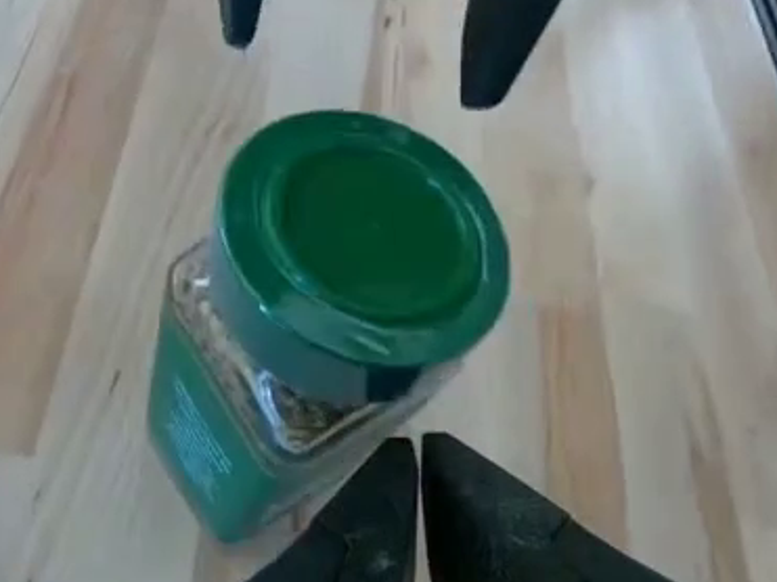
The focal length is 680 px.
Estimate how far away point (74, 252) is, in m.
0.199
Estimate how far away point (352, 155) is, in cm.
10.1
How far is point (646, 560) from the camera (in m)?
0.211
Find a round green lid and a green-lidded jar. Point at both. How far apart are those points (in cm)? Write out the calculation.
Round green lid: pixel (359, 229), depth ≈ 9.5 cm
Green-lidded jar: pixel (336, 296), depth ≈ 8.8 cm
Offset across the image ≈ 1.0 cm
Depth offset = 9.5 - 8.8 = 0.7 cm
Straight-line distance = √(offset across the image² + depth offset²) = √(1.0² + 0.7²) = 1.2 cm
